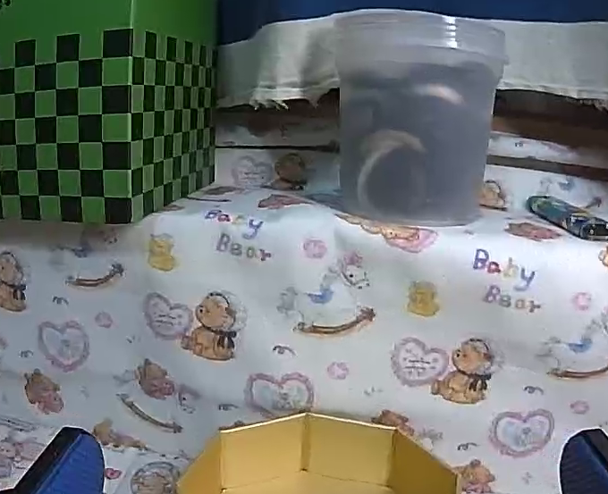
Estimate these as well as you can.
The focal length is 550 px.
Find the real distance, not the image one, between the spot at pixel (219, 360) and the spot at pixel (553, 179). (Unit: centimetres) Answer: 24.0
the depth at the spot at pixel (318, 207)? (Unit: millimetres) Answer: 283
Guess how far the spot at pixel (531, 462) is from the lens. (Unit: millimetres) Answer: 268
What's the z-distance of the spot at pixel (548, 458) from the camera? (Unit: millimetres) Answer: 267
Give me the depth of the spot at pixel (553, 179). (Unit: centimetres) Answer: 33.5
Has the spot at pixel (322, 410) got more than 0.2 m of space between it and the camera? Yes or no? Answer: yes
